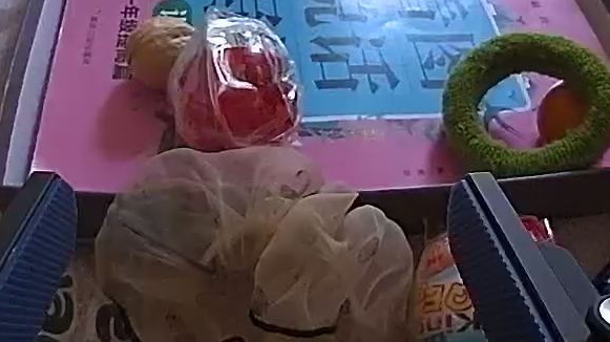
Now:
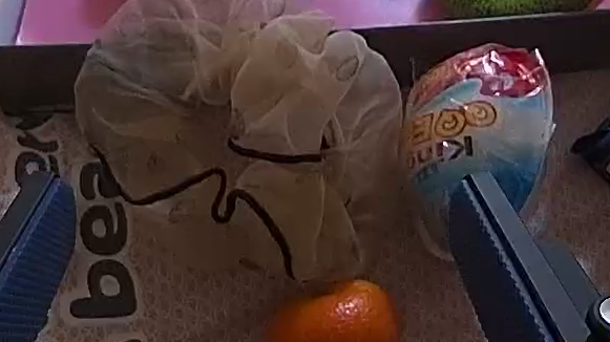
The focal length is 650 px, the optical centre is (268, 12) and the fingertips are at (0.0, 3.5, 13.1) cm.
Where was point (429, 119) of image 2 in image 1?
[440, 290]
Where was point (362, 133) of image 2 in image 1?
[375, 301]
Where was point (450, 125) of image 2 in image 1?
[460, 300]
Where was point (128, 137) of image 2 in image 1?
[148, 296]
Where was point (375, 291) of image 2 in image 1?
out of view
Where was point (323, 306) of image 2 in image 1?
out of view
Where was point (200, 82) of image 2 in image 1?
[220, 247]
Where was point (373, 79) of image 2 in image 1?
[389, 253]
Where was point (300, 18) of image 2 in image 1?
[322, 196]
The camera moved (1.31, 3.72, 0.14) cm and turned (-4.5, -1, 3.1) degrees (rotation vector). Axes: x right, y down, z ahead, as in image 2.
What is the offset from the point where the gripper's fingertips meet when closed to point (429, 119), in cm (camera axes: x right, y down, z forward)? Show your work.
Same point in image 1: (440, 290)
Lens distortion: too large to triangulate
Depth by eye ≈ 19.0 cm
Right of the camera ≈ 4.9 cm
Down from the camera ≈ 3.2 cm
From the fingertips = (right, down, depth) − fingertips = (4.9, 3.2, 19.0) − (0.0, 3.5, 13.1) = (4.9, -0.3, 5.9) cm
Between the fingers? no
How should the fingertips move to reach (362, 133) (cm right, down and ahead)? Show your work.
Same point in image 1: (375, 301)
Lens distortion: too large to triangulate
Depth by eye ≈ 19.3 cm
Right of the camera ≈ 2.9 cm
Down from the camera ≈ 3.7 cm
From the fingertips = (right, down, depth) − fingertips = (2.9, 3.7, 19.3) − (0.0, 3.5, 13.1) = (2.9, 0.2, 6.2) cm
Between the fingers? no
